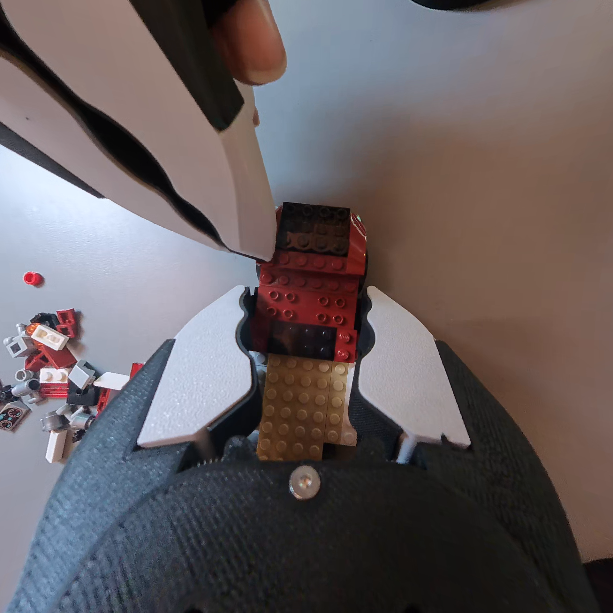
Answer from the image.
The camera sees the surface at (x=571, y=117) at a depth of 15.4 centimetres.
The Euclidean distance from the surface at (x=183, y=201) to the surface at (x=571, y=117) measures 22.5 centimetres.
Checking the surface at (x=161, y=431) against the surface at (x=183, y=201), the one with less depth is the surface at (x=161, y=431).
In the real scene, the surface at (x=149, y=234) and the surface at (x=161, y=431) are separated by 13.4 centimetres, point to point.
